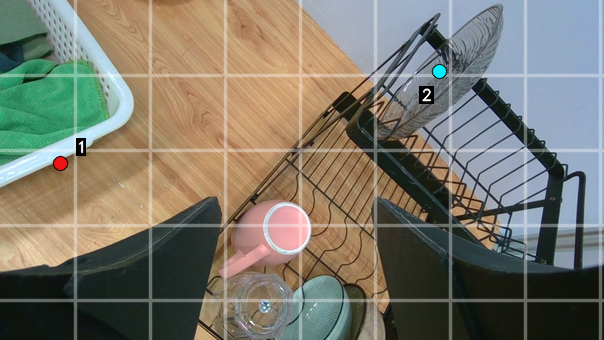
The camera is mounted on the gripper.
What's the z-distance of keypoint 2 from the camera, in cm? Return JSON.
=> {"value_cm": 33.7}
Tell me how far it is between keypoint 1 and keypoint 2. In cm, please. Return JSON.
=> {"value_cm": 46.7}
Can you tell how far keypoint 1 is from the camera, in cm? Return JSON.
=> {"value_cm": 37.5}
